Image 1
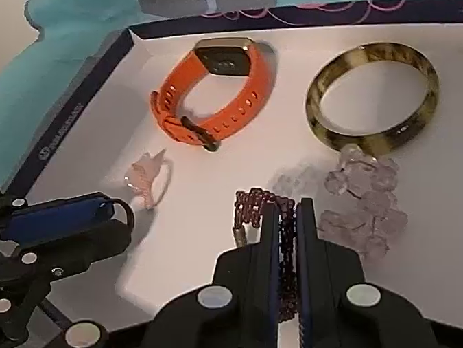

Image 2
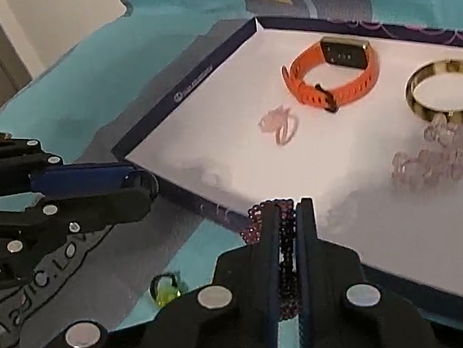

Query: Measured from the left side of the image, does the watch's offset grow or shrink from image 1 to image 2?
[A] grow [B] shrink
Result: A
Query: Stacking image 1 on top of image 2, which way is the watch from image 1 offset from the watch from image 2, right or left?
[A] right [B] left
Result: B
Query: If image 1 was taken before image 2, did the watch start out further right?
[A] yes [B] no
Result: B
